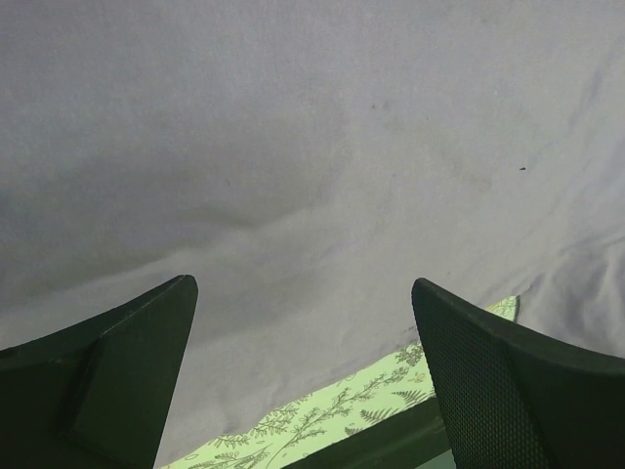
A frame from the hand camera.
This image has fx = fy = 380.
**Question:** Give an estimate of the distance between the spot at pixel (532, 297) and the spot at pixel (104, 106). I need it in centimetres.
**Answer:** About 34.3 cm apart.

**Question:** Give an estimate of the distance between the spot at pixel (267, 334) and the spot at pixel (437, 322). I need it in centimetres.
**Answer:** About 11.6 cm apart.

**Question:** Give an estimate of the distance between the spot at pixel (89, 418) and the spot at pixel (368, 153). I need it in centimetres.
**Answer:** About 14.8 cm apart.

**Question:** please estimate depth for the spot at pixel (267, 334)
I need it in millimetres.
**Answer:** That's 213 mm.

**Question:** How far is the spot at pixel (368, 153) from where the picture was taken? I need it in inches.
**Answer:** Close to 7.1 in.

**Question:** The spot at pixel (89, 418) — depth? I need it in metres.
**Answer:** Around 0.077 m.

